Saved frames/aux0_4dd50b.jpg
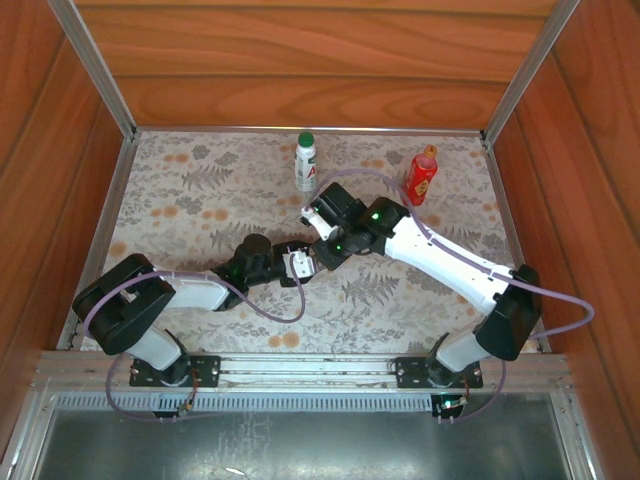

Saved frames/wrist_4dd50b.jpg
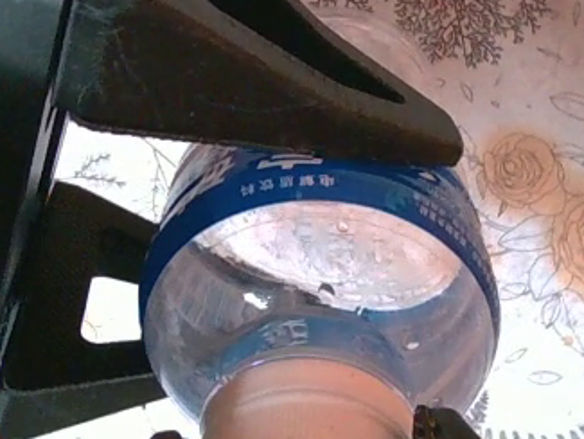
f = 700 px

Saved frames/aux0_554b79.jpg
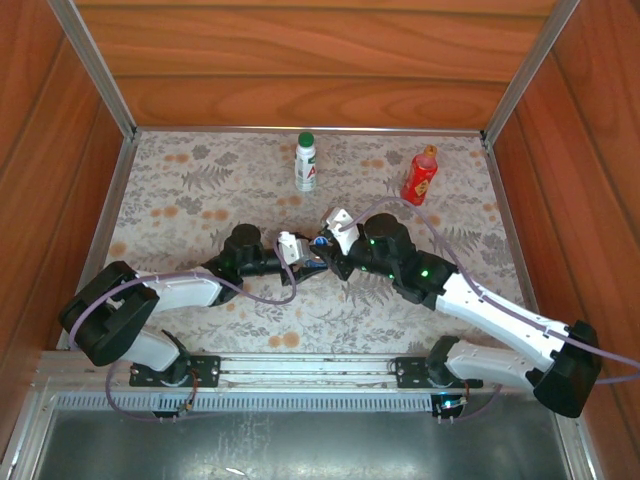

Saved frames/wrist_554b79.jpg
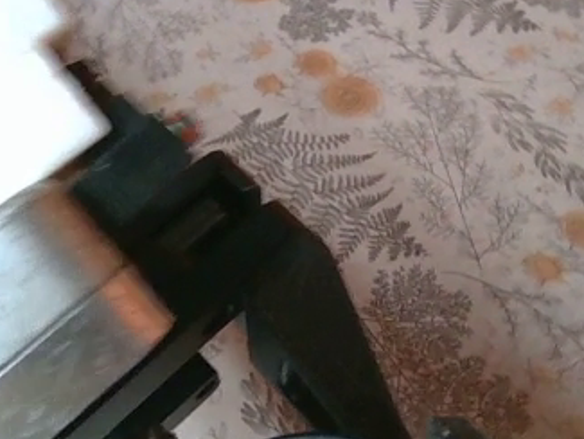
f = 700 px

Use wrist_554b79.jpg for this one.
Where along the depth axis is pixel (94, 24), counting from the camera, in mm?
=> Looks like 534mm.
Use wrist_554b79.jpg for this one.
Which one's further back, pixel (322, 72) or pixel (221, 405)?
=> The farther one is pixel (322, 72).
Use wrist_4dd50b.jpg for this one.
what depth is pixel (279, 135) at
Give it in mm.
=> I'd say 109mm.
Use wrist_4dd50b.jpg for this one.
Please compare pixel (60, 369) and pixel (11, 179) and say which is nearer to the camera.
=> I'd say pixel (11, 179).
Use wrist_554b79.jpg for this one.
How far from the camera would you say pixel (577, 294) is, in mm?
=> Depth: 380mm.
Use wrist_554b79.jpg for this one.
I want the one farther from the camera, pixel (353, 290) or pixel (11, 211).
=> Pixel (353, 290) is farther.
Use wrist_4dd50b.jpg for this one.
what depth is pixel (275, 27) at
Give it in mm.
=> Roughly 135mm.
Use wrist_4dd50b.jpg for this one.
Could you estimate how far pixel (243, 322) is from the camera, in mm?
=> Looks like 113mm.
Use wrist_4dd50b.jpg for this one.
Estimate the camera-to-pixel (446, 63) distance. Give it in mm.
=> 256mm from the camera.
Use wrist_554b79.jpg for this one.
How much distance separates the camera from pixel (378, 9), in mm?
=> Looks like 540mm.
